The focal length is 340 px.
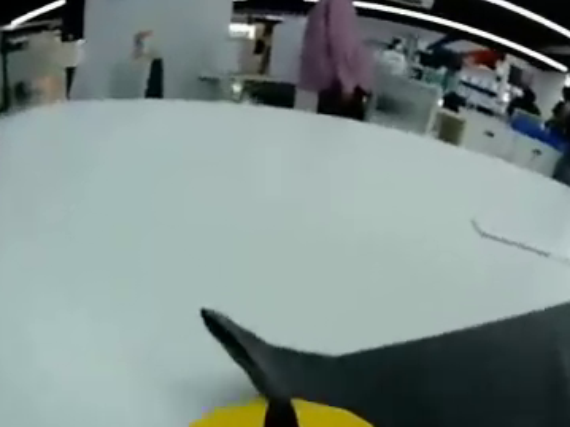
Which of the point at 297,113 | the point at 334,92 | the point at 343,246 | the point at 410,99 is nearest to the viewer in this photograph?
the point at 343,246

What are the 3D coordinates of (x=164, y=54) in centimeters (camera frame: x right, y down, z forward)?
(-92.8, -127.8, 232.6)

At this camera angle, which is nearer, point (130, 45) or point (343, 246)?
point (343, 246)

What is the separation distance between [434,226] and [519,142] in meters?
2.156

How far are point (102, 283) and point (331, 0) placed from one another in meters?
1.742

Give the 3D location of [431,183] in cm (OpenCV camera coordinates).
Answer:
(26.0, -6.0, 56.2)

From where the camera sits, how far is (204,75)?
2512 mm

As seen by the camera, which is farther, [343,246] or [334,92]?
[334,92]

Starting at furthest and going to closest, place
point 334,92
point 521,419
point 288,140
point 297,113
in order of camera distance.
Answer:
1. point 334,92
2. point 297,113
3. point 288,140
4. point 521,419

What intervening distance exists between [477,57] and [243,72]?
4510 millimetres

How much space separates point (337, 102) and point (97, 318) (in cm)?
163.4

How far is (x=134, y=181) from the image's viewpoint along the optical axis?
468 mm

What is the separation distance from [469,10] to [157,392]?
6243 millimetres

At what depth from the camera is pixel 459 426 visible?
15.5 centimetres

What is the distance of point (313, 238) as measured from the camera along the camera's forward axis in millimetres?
360

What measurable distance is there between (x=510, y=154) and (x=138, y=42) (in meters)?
2.833

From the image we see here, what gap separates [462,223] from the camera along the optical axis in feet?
1.414

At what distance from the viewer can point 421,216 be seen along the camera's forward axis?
435 mm

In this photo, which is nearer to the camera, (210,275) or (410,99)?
(210,275)

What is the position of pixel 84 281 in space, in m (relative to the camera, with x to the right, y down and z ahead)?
(-0.178, 0.056, 0.257)

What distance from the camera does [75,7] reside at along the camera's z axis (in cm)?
235.0

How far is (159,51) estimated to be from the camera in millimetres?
2300

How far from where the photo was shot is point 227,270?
29.5 centimetres
